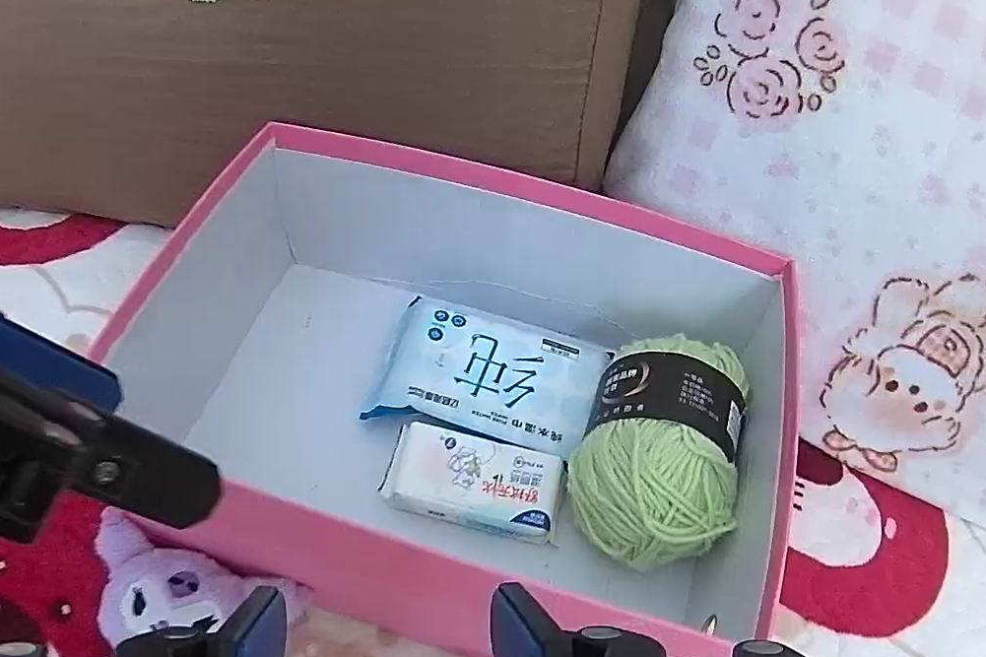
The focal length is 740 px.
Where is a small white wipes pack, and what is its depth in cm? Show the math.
Pixel: (472, 481)
Endpoints: (391, 459), (557, 504)
Size in pixels = √((557 - 391)² + (504 - 459)²) = 172 px
Actual size ≈ 8.4 cm
Distance from the camera = focal length · actual size / size in pixels = 740 · 8.4 / 172 = 36.1 cm
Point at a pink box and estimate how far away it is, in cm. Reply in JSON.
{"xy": [393, 564], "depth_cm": 25.8}
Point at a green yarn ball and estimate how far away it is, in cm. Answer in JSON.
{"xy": [664, 451], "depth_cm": 30.1}
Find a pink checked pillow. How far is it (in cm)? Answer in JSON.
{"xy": [935, 151], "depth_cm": 24.7}
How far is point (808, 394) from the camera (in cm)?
36.0
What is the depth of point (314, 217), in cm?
41.5
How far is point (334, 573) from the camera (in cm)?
29.1
